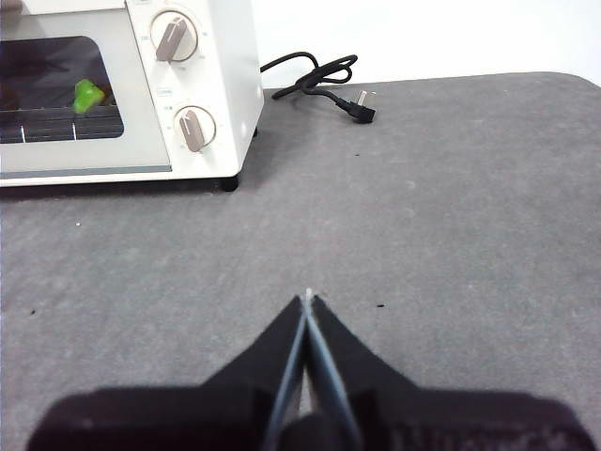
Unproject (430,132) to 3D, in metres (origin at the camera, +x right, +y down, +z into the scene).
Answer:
(0.154, -0.115, 0.533)

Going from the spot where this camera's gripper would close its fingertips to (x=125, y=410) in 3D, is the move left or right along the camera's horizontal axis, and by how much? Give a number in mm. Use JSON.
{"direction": "left", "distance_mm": 23}

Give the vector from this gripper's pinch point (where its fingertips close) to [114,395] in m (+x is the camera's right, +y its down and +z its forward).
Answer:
(-0.025, -0.003, -0.078)

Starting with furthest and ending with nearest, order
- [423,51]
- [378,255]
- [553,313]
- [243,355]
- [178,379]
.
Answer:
1. [423,51]
2. [378,255]
3. [553,313]
4. [178,379]
5. [243,355]

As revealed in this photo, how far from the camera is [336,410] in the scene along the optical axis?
83mm

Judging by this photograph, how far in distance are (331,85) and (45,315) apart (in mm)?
563

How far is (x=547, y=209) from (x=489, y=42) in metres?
0.42

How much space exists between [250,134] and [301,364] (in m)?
0.38

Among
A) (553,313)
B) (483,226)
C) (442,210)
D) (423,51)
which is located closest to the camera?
(553,313)

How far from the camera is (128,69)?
35.2 centimetres

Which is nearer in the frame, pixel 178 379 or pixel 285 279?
pixel 178 379

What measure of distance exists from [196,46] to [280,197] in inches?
6.07

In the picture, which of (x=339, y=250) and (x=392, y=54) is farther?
(x=392, y=54)

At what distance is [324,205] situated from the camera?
1.327ft

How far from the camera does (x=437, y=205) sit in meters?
0.39

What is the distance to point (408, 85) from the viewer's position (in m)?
0.69

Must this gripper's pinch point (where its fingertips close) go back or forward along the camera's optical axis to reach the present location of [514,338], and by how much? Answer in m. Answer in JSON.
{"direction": "forward", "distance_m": 0.129}

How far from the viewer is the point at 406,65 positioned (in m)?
0.70

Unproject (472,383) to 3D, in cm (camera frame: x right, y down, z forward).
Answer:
(9.2, 8.9, 23.8)

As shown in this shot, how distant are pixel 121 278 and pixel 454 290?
0.25m

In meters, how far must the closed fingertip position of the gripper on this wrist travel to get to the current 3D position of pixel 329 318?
0.02

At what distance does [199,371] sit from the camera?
0.25 m

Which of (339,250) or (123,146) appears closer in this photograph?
(339,250)

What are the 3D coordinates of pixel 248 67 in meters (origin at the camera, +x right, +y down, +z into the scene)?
(-0.065, -0.171, 0.463)

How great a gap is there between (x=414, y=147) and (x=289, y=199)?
0.18 meters

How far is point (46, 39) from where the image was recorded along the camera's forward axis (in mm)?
341

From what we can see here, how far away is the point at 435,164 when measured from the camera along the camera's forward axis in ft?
1.51
